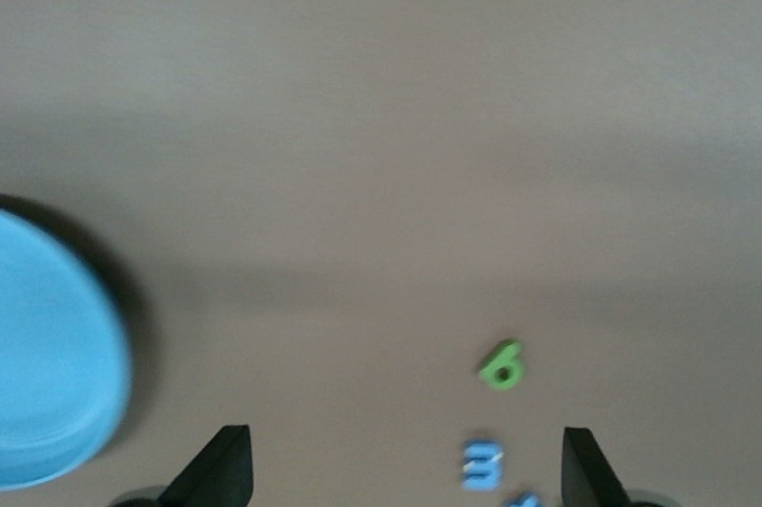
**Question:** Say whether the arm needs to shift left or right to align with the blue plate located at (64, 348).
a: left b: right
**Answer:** a

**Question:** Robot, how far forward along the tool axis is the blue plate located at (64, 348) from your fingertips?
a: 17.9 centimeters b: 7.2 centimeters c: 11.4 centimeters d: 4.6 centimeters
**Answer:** a

